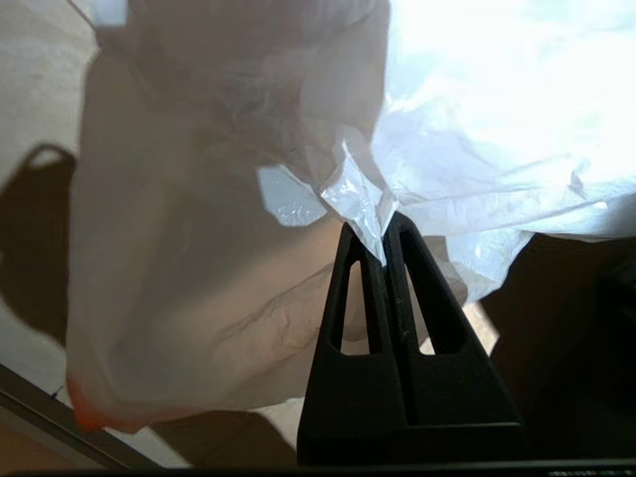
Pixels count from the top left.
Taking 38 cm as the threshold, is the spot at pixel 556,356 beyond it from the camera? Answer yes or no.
Yes.

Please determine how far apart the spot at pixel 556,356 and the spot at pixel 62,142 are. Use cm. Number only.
55.0

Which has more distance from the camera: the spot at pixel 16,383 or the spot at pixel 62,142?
spot at pixel 16,383

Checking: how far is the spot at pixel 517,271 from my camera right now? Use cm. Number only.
46.7

